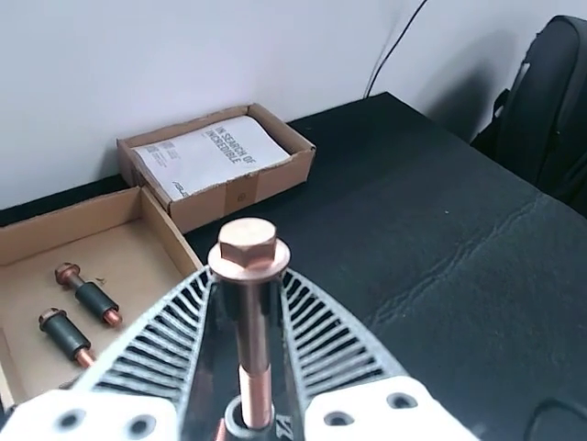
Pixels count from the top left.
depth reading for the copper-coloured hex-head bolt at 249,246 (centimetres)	11.2
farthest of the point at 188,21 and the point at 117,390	point at 188,21
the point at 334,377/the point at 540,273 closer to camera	point at 334,377
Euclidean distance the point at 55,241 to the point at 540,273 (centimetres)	52.0
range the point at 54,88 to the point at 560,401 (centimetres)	54.0
